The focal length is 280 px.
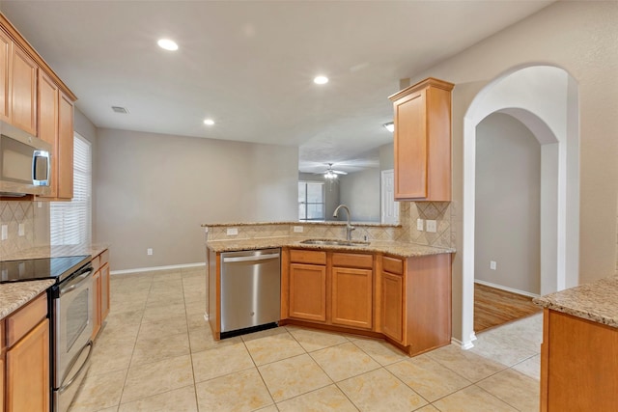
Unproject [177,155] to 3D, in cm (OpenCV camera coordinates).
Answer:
(-263, -100, 557)

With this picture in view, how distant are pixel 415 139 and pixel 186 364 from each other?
2765mm

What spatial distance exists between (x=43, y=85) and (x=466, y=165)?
11.8ft

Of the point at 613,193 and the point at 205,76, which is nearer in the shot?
the point at 613,193

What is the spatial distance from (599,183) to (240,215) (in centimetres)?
553

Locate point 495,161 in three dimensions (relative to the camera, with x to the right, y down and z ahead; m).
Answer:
(2.83, -0.67, 4.23)

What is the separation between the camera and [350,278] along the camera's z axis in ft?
8.84

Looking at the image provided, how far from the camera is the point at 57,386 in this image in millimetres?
1591

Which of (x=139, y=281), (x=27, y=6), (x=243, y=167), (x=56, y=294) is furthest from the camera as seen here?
(x=243, y=167)

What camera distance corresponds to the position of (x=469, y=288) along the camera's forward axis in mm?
2549

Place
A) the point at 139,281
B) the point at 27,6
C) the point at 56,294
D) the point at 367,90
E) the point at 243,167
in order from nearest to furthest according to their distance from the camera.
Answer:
the point at 56,294, the point at 27,6, the point at 367,90, the point at 139,281, the point at 243,167

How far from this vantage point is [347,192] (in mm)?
11477

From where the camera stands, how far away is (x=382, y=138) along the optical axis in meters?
5.90

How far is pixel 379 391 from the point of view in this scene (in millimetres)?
1936

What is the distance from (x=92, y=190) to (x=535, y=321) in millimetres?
6628

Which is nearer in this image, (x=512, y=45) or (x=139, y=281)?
(x=512, y=45)

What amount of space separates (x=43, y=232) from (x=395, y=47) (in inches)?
159

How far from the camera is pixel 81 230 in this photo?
443cm

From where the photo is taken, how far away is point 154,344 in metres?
2.61

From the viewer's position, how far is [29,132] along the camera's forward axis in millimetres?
2002

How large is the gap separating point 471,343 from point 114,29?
13.3ft

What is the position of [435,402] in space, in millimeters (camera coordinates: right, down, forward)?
(824, 1278, 1811)

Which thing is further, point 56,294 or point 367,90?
point 367,90
